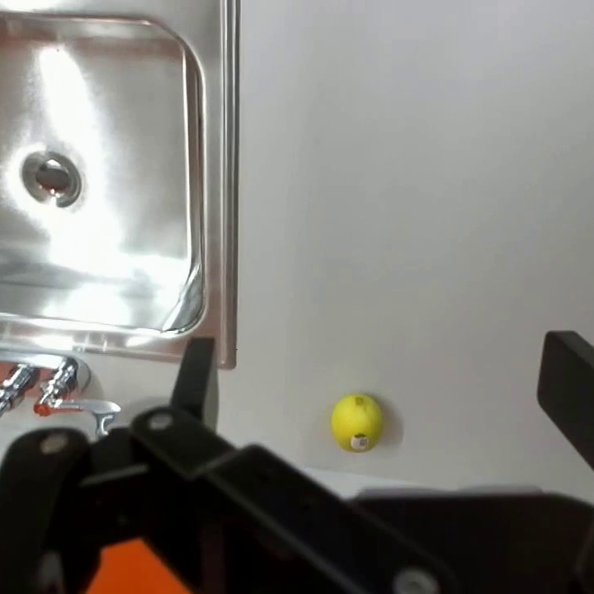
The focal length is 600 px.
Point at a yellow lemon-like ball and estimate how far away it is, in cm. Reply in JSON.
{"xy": [356, 421], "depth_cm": 61.2}
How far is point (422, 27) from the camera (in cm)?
46.0
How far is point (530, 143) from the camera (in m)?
0.486
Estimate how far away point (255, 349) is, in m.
0.628
